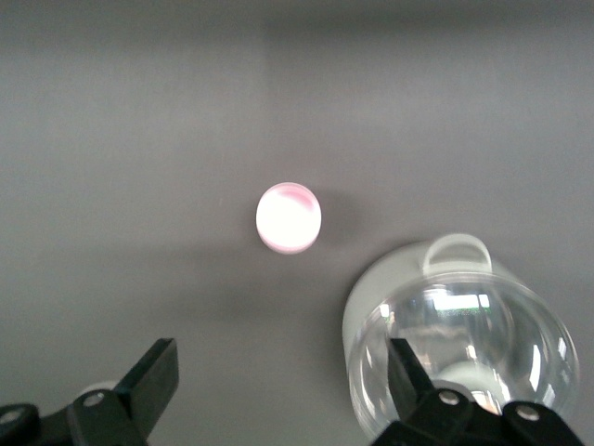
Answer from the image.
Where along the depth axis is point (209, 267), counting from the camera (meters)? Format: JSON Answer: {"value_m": 0.530}
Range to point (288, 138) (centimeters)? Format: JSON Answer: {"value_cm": 48.3}
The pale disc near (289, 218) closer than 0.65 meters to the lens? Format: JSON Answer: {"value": true}
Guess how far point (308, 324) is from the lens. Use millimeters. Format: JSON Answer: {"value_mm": 536}
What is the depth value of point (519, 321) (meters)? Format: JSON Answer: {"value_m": 0.420}
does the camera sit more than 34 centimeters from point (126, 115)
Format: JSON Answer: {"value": true}
